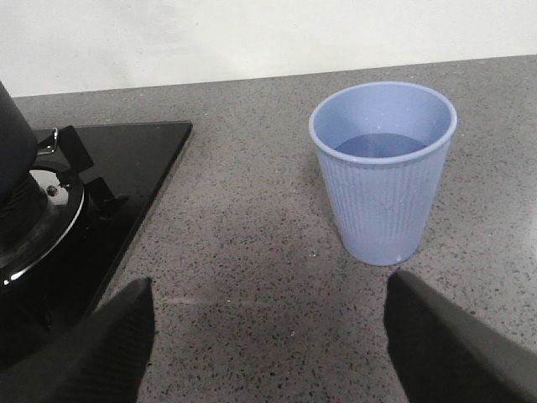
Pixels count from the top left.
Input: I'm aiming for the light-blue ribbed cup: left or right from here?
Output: right
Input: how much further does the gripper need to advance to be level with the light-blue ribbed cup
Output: 11.6 cm
